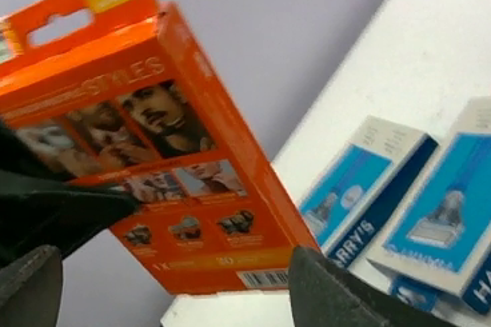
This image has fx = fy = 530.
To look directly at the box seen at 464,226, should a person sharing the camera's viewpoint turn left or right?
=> right
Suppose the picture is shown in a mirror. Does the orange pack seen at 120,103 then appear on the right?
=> yes
